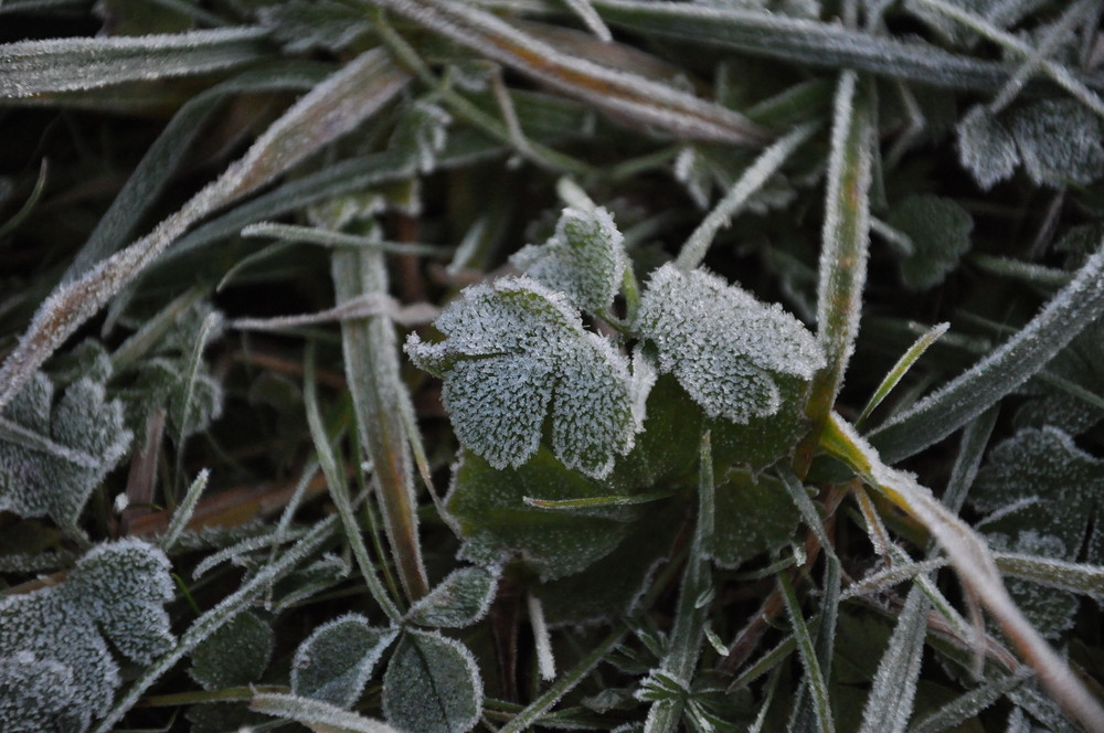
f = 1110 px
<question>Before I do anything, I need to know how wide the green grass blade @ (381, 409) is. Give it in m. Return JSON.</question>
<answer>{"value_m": 0.007}</answer>
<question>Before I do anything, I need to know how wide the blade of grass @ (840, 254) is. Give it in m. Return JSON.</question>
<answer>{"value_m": 0.006}</answer>
